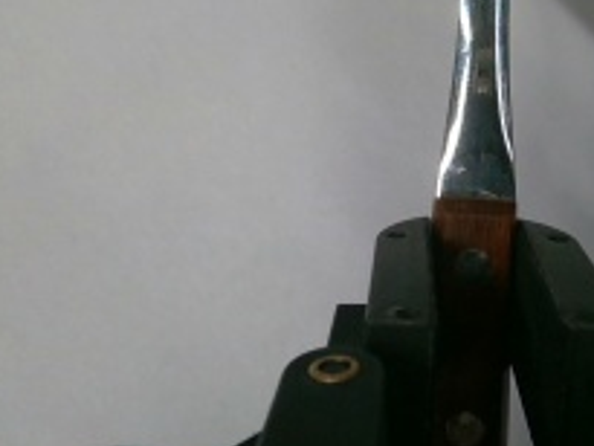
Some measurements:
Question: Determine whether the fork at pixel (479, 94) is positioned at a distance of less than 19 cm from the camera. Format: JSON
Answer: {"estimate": true}

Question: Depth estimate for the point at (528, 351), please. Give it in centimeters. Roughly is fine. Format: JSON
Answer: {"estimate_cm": 8}

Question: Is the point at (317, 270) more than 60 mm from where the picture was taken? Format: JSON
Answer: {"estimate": true}

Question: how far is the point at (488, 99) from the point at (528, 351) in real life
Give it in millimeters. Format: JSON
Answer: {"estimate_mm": 37}

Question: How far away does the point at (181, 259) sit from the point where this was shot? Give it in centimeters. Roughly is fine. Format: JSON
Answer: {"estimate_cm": 16}

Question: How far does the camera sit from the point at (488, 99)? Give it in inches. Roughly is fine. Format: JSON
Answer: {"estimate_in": 4}

